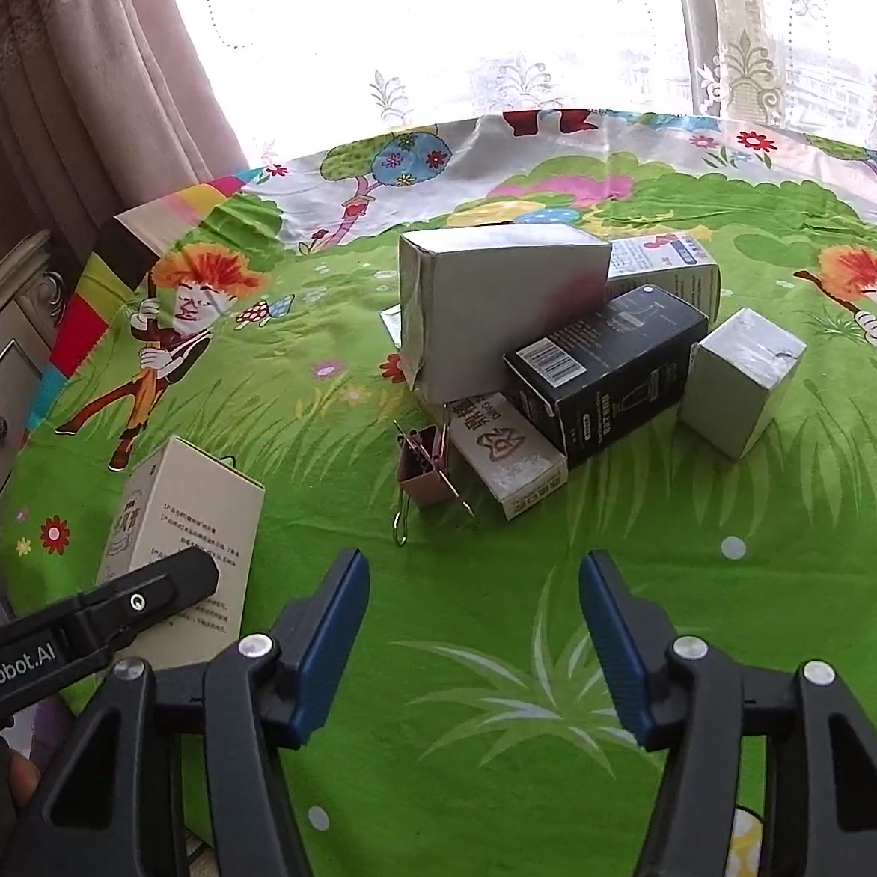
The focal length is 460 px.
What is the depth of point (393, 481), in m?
0.206
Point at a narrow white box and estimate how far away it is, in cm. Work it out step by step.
Pixel: (508, 449)
Edges: (472, 470), (532, 426)
Size in the image = √((532 - 472)² + (470 - 426)²) = 74 px
True size ≈ 3.0 cm
Distance = focal length · true size / size in the image = 460 · 3.0 / 74 = 18.6 cm
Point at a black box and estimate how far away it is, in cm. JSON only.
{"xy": [605, 367], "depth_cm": 16.5}
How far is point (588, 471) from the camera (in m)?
0.185
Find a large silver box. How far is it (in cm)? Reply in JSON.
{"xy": [498, 307], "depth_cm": 17.8}
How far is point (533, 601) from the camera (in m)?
0.156
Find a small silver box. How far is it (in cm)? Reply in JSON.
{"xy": [741, 379], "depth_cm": 14.5}
